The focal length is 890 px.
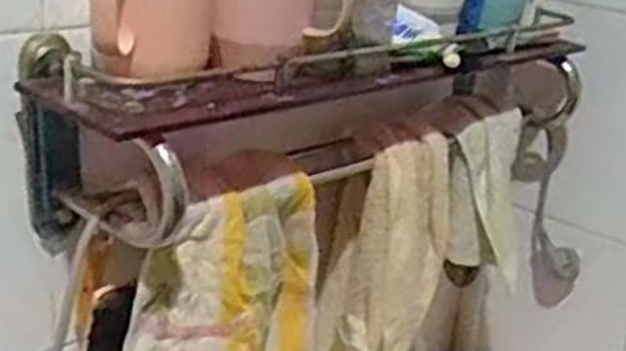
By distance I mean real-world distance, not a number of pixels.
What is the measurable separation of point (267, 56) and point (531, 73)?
50.5 centimetres

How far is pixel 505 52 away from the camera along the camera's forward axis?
32.79 inches

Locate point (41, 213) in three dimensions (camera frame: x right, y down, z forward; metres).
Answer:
(-0.196, 0.028, 0.652)

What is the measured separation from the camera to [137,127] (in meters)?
0.563

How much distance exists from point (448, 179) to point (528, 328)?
39.7cm

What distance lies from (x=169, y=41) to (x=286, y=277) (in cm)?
23.6

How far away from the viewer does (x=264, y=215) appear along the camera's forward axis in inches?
26.55

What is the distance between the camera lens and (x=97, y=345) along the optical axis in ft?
2.177

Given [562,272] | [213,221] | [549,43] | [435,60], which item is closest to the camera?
[213,221]

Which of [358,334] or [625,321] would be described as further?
[625,321]

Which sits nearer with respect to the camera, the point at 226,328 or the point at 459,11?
the point at 226,328

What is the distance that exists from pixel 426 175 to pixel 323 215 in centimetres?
13.4

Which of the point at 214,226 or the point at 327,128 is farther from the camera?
the point at 327,128

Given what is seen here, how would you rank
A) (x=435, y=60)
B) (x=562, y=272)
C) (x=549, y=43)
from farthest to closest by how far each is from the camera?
(x=562, y=272) > (x=549, y=43) > (x=435, y=60)

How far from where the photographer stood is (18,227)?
2.275ft

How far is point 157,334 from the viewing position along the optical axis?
628 mm

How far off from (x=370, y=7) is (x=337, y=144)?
0.543ft

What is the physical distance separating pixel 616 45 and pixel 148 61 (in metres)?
0.590

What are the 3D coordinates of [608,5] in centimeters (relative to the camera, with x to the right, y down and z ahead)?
(31.9, -18.3, 96.6)

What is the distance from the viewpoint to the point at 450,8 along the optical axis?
2.618 feet

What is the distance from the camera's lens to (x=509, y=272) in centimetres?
88.9

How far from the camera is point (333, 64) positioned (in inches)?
26.81

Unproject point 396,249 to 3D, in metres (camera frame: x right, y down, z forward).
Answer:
(0.075, 0.067, 0.796)
